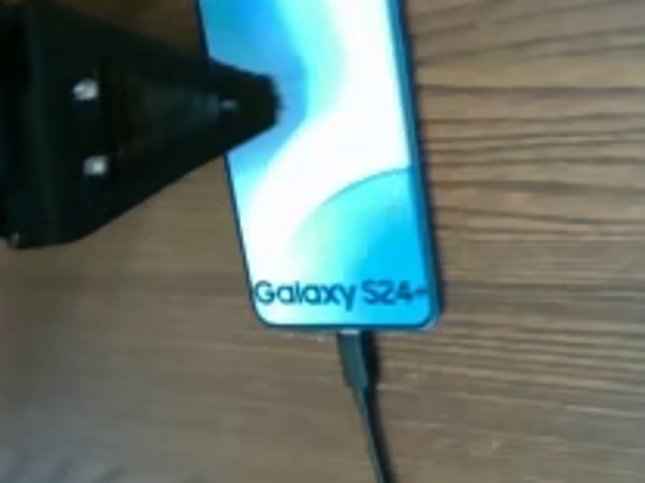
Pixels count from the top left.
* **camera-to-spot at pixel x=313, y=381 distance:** 39.7 centimeters
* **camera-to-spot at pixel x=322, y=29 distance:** 34.5 centimeters
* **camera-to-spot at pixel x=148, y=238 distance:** 42.9 centimeters
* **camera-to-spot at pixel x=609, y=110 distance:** 30.0 centimeters
